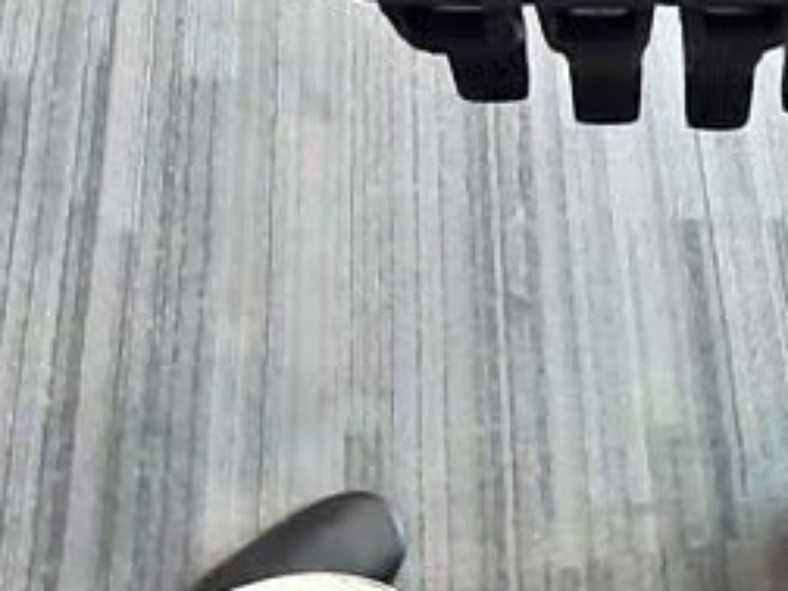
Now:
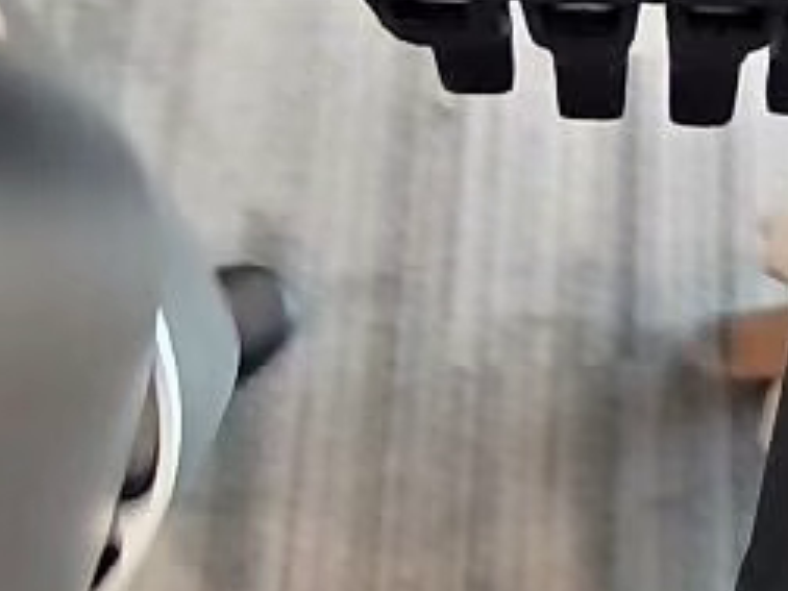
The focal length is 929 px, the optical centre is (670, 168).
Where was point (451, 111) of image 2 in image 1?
[527, 302]
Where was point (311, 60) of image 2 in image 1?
[391, 274]
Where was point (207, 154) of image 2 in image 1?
[301, 382]
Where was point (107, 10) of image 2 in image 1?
[195, 253]
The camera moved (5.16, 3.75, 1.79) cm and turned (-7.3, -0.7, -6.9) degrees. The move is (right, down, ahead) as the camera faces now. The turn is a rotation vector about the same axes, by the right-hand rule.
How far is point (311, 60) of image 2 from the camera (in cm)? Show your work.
Same point in image 1: (391, 274)
Lens distortion: small
Corrected for the turn = (391, 274) rotated by (7.3, 0.7, 6.9) degrees = (401, 122)
Shift in x = 401 − 311 = 90 px
Pixels from centre = 401 − 670 = -269 px
Depth = (focal length × move right − pixels from centre × move ahead) ÷ shift = (929 × 5.16 − (-269) × 1.79) ÷ 90 = (4793.64 − (-481.51)) ÷ 90 = 5275.15 ÷ 90 = 58.6 cm
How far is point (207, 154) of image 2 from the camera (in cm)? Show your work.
Same point in image 1: (301, 382)
Lens distortion: small
Corrected for the turn = (301, 382) rotated by (7.3, 0.7, 6.9) degrees = (305, 216)
Shift in x = 305 − 207 = 98 px
Pixels from centre = 305 − 670 = -365 px
Depth = (focal length × move right − pixels from centre × move ahead) ÷ shift = (929 × 5.16 − (-365) × 1.79) ÷ 98 = (4793.64 − (-653.35)) ÷ 98 = 5446.99 ÷ 98 = 55.6 cm
